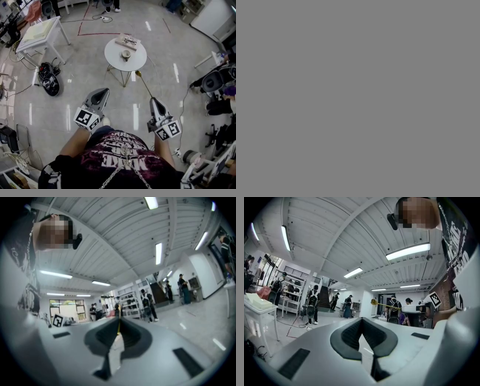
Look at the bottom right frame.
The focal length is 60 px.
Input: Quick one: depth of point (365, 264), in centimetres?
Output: That's 234 centimetres.
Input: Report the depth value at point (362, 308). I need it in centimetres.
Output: Somewhere near 423 centimetres.
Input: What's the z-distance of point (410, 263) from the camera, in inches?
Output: Close to 58 inches.
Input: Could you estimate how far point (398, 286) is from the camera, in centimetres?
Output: Maybe 343 centimetres.
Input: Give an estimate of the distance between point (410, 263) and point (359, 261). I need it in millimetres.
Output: roughly 1966 millimetres
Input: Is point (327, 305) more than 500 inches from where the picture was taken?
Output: No
